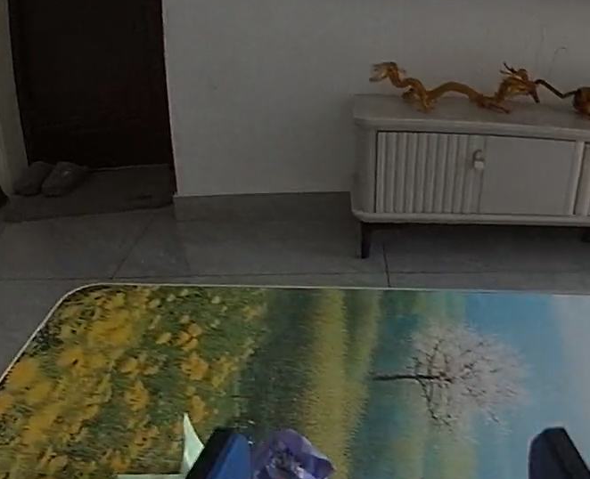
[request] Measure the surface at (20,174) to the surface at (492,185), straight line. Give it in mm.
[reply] 2122 mm
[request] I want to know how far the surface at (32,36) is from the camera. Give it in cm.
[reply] 223.5 cm
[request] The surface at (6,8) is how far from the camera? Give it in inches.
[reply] 84.2 in
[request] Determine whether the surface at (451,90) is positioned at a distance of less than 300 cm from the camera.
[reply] yes
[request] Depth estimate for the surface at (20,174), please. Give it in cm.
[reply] 240.7 cm
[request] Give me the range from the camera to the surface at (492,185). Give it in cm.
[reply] 141.7 cm
